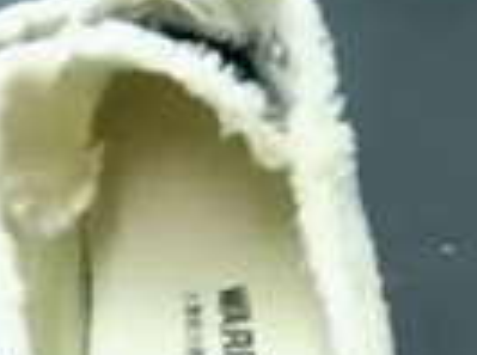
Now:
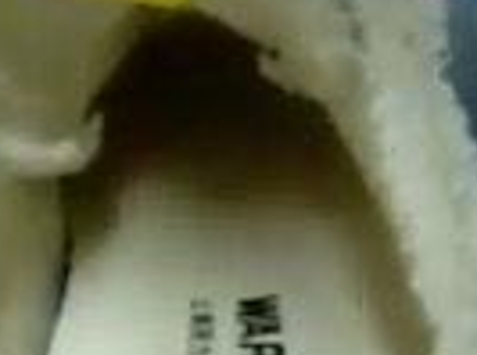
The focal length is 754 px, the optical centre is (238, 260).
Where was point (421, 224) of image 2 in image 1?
[333, 296]
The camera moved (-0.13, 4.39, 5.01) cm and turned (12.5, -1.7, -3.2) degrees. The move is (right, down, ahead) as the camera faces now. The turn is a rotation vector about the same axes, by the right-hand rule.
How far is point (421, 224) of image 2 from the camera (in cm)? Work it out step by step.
In image 1: (333, 296)
Lens distortion: small
Corrected for the turn = (333, 296) rotated by (-12.5, 1.7, 3.2) degrees = (353, 472)
Parallax in y = 472 − 224 = 248 px
Pixels from centre = 472 − 260 = 212 px
Depth = (focal length × move down − pixels from centre × move ahead) ÷ parallax = (754 × 4.39 − 212 × 5.01) ÷ 248 = (3310.06 − 1062.12) ÷ 248 = 2247.94 ÷ 248 = 9.1 cm
